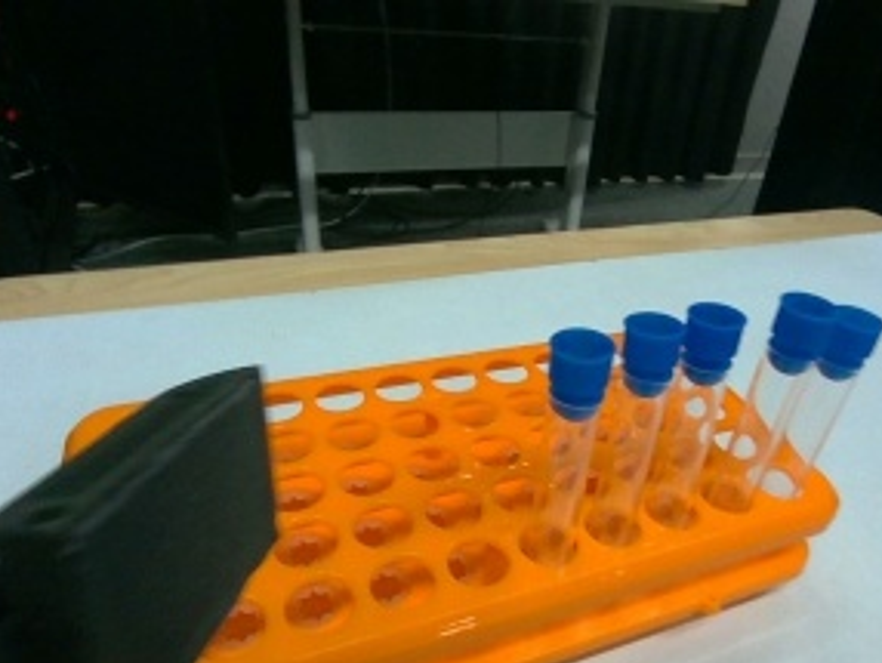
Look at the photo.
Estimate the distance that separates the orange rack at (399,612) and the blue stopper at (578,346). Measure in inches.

Around 3.4 in.

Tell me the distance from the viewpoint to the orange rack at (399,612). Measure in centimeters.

Estimated at 18.1 cm.

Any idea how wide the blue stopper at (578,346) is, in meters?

Best guess: 0.015 m.

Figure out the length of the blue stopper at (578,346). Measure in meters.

That's around 0.024 m.

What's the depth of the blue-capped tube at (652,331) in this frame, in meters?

Somewhere near 0.182 m.

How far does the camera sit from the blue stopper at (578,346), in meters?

Somewhere near 0.176 m.

